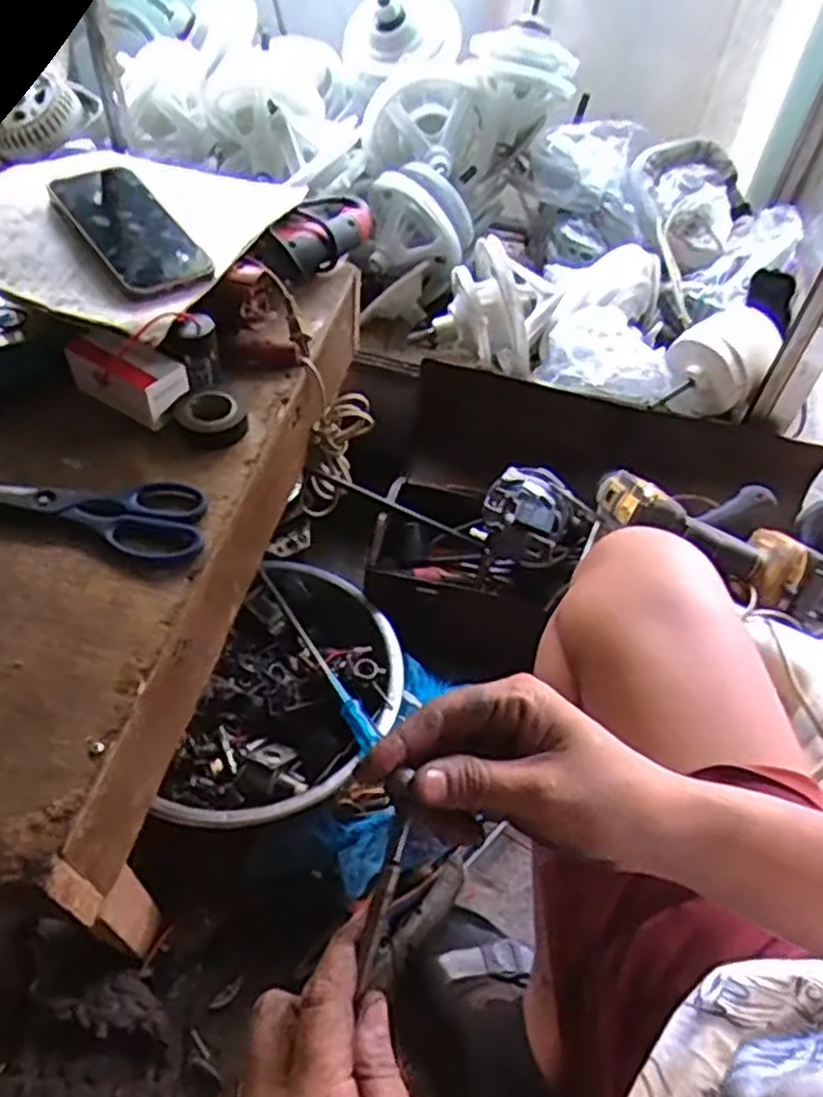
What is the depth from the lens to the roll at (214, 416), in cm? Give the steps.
Edge pixels: (172, 417), (248, 417)
Real size across the view ≈ 6.3 cm
Size in pixels = 248 - 172 = 76 px
Focal length ≈ 760 px
Depth = focal length · real size / size in pixels = 760 · 6.3 / 76 = 63.0 cm
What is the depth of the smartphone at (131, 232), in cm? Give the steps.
Edge pixels: (49, 184), (210, 280)
Real size across the view ≈ 16.0 cm
Size in pixels = √((210 - 49)² + (280 - 184)²) = 187 px
Depth = focal length · real size / size in pixels = 760 · 16.0 / 187 = 65.0 cm
